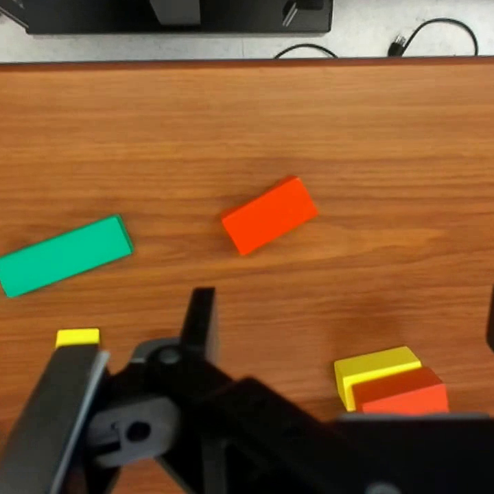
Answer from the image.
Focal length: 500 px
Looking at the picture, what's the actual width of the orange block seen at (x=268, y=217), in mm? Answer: 30 millimetres.
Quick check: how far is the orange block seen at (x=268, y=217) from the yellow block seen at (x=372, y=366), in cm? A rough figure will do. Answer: 15 centimetres.
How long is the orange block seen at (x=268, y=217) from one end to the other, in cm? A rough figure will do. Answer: 6 centimetres.
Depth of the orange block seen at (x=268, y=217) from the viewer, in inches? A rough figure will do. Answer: 14 inches.
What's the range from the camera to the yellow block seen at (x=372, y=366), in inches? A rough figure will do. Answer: 16 inches.
